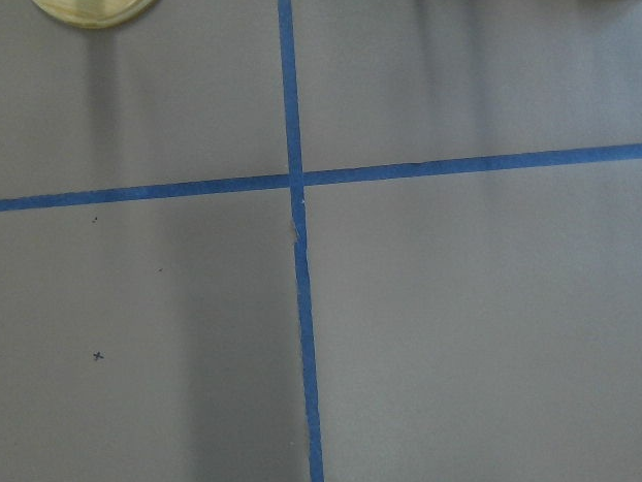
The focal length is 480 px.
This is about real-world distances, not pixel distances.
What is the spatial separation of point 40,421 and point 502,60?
445 millimetres

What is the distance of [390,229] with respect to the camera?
0.347 metres

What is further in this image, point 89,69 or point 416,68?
point 89,69

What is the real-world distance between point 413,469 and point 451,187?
0.208 m

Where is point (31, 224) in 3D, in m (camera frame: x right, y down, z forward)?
(-0.227, -0.013, 0.374)

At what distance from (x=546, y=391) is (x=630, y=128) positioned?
0.194 meters

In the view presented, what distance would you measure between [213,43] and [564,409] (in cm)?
36.9

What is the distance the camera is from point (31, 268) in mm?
375

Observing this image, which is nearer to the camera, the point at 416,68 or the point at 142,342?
the point at 416,68

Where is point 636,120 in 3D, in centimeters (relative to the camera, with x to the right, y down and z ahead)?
(21.9, -8.4, 33.0)

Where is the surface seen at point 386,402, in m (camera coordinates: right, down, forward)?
(0.048, 0.119, 0.351)

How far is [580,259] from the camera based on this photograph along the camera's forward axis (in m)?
0.335

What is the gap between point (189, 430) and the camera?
366mm

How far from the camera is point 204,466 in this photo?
0.366 metres

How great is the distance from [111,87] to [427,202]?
0.834 ft

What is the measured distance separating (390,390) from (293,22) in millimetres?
280

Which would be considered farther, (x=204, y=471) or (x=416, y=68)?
(x=204, y=471)

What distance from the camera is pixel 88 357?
37.2 centimetres

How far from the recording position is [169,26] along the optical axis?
359 millimetres

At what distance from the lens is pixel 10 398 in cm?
37.9

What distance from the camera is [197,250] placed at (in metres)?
0.362
